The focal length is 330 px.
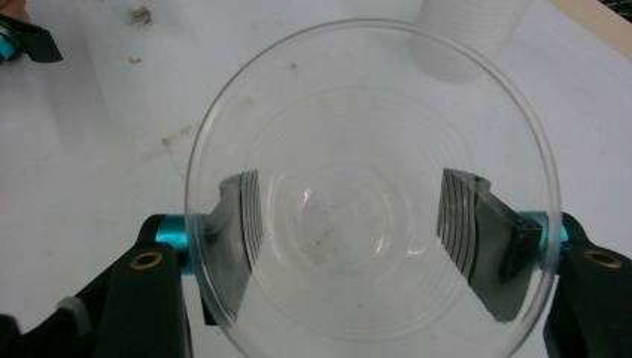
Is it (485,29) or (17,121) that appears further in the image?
(17,121)

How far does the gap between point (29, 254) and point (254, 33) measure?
236 mm

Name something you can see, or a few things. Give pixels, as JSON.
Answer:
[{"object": "cup", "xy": [373, 96]}]

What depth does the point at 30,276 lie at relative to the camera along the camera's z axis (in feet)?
0.664

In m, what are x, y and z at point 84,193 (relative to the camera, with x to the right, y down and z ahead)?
(-0.163, 0.010, 0.226)

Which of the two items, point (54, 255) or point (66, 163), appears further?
point (66, 163)

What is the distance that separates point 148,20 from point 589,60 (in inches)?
15.32

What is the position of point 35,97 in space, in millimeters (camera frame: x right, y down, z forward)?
(-228, -66, 262)

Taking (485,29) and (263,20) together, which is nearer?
(485,29)

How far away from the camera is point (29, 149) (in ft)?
0.792

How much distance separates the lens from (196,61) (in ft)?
0.906

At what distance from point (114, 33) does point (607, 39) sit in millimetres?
460

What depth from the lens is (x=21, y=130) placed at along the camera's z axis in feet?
0.816

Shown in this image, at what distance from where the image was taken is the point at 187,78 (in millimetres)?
268

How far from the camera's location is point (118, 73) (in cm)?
27.1

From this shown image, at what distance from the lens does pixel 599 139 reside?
0.239m

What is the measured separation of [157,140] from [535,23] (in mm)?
341

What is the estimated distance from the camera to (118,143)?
243 mm
